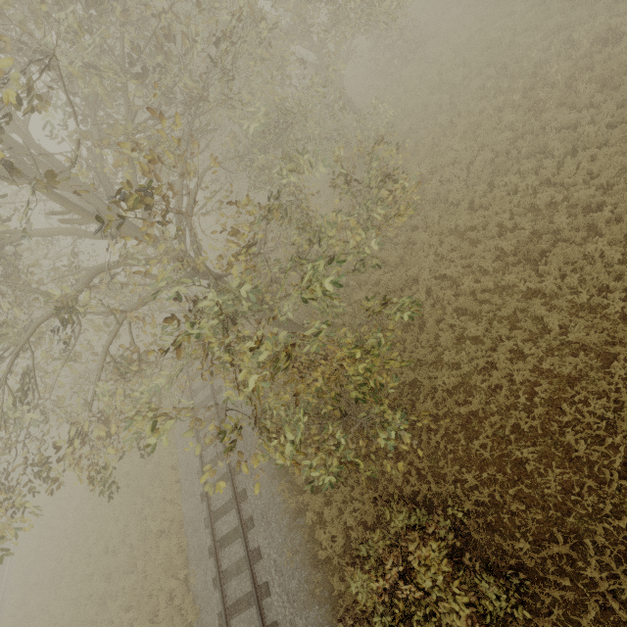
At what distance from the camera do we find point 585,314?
9.19 metres

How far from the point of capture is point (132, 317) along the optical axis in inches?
316

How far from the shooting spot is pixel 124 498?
16906 millimetres

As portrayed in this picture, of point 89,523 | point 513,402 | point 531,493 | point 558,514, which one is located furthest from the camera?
point 89,523

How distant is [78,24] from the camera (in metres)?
3.65

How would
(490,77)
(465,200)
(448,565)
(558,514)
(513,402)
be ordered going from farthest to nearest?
(490,77) > (465,200) > (513,402) > (558,514) > (448,565)

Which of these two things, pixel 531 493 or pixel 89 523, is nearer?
pixel 531 493

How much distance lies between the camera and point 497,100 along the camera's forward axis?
13898 mm

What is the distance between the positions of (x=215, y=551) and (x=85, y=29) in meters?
16.0

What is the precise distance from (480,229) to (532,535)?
9.85 meters

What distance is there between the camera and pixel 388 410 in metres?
8.25

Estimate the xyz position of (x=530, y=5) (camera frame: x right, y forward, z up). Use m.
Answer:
(10.60, 15.32, 15.06)

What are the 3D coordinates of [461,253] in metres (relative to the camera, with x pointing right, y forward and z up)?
(5.74, 12.12, 2.33)

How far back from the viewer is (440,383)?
400 inches

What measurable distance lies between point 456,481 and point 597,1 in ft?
64.9

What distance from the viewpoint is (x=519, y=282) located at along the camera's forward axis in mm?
10641

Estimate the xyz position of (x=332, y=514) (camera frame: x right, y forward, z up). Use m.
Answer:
(0.66, 10.80, -6.94)

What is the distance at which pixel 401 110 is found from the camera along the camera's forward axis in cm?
1747

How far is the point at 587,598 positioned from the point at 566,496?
6.58ft

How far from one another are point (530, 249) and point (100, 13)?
510 inches

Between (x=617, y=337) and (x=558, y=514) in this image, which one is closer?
(x=558, y=514)

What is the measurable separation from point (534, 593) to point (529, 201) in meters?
11.7
